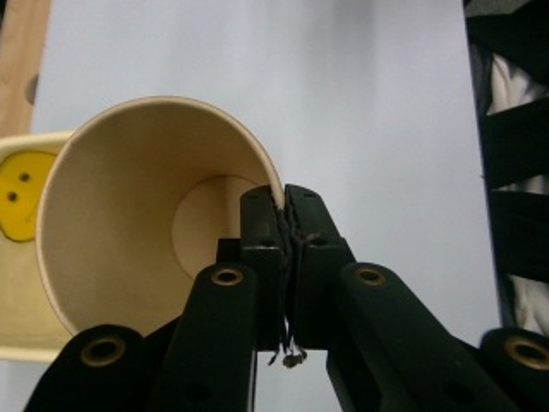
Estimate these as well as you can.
Depth ordering question: point 512,28 in front of point 512,244 relative to the camera? No
How far apart are point 151,258 and point 512,28 in real space, point to point (mm)? My estimate is 458 mm.
Which of the two, point 268,268 or point 151,258, is further from the camera? Point 151,258 is further.
So how far away from us is point 148,126 in this picture (mm)? 127 mm, roughly.
